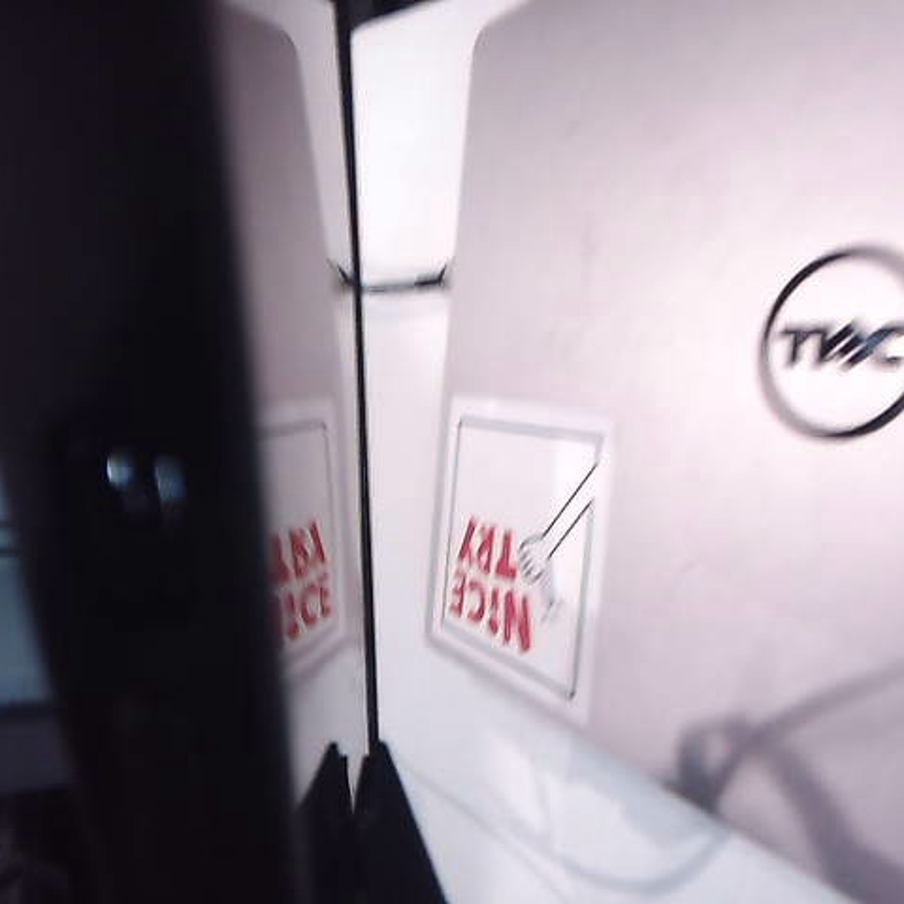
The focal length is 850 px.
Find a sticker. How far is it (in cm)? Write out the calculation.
Pixel: (522, 516)
Edge pixels: (506, 683), (533, 407)
Size in the image = √((533 − 506)² + (683 − 407)²) = 277 px
True size ≈ 9.2 cm
Distance from the camera = focal length × true size / size in the image = 850 × 9.2 / 277 = 28.2 cm
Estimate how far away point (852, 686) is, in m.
0.178
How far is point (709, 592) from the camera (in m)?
0.211
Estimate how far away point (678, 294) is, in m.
0.223
